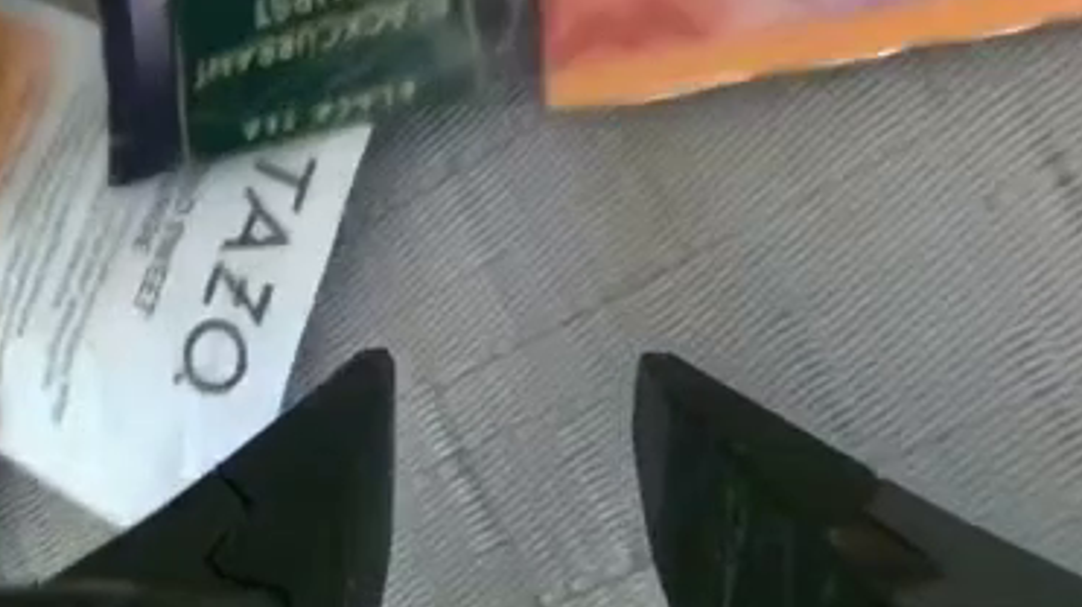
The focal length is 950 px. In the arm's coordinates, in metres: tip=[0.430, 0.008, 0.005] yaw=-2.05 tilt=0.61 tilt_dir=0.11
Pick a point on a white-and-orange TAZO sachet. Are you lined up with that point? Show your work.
White-and-orange TAZO sachet: pixel (132, 302)
Spot straight below the gripper: (539, 415)
Error right in the image ≈ -0.057 m
Error up in the image ≈ 0.016 m
Image right, in the arm's axes = (cos(yaw), sin(yaw)) = (cos(-2.05), sin(-2.05)) = (-0.461, -0.887)
Image up, in the arm's axes = (-sin(yaw), cos(yaw)) = (0.887, -0.461)
Move = error right × image right + error up × image up = -0.057 × (-0.461, -0.887) + 0.016 × (0.887, -0.461) = (0.040, 0.043) m
New position = tip + move = (0.430, 0.008) + (0.040, 0.043) = (0.470, 0.051) m
Distance to move = √(0.040² + 0.043²) = 0.059 m
Lined up (within 0.02 m)? 0.059 ≥ 0.02, so no
